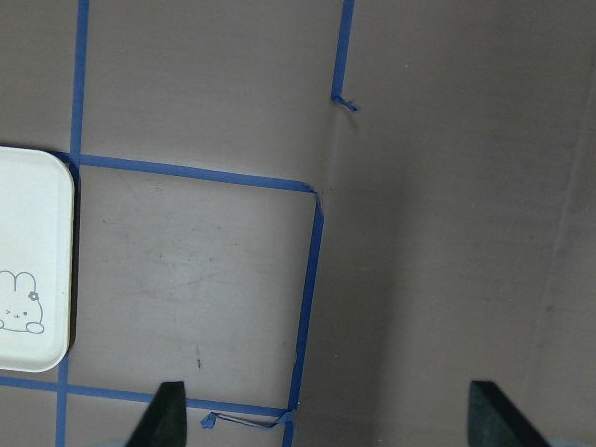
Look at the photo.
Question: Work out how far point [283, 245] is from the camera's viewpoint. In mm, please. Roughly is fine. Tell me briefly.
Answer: It's 458 mm away.

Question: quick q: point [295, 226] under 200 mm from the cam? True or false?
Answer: false

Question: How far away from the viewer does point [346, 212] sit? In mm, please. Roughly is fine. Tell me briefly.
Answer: I'd say 454 mm.

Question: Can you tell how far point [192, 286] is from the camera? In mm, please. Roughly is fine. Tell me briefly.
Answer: Around 464 mm.

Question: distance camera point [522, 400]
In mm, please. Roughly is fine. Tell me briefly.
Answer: Somewhere near 489 mm.

